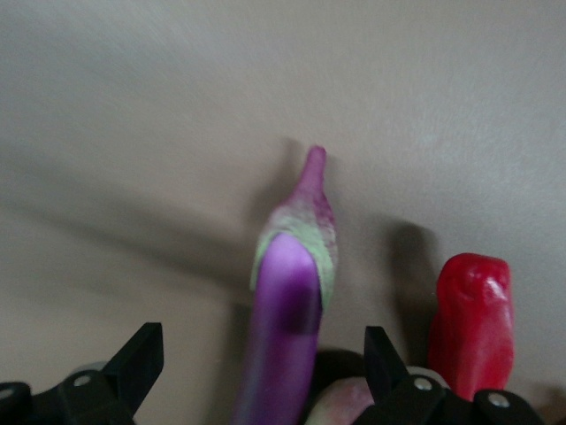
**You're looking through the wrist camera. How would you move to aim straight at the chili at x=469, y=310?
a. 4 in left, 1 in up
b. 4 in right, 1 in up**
b

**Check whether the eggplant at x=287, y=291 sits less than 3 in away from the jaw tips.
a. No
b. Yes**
b

